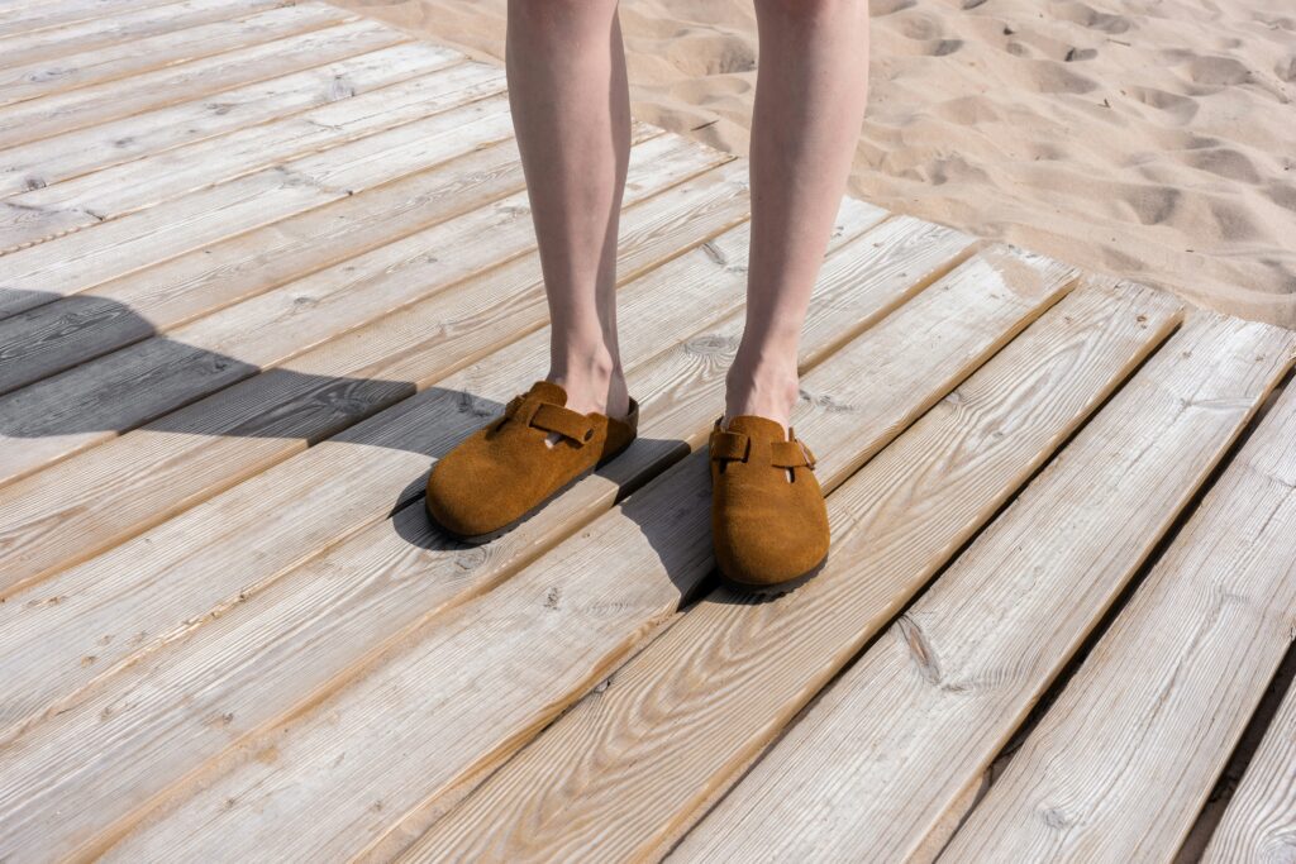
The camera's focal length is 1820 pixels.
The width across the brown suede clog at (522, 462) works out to 0.3 ft.
